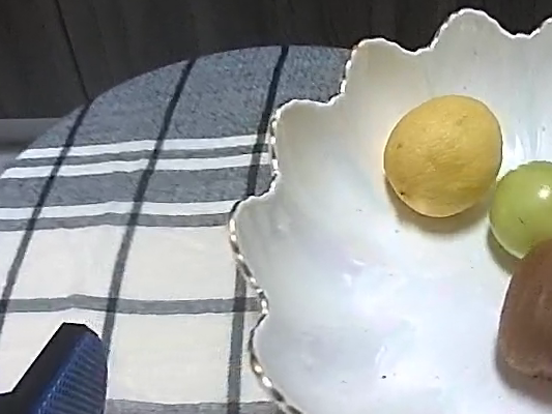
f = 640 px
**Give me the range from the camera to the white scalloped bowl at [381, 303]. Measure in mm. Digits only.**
284

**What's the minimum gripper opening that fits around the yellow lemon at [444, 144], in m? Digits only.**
0.058

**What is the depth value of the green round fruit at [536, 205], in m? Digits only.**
0.275

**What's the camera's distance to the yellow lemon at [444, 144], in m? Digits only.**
0.285

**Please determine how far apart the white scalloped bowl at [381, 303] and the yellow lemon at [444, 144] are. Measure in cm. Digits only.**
7.8

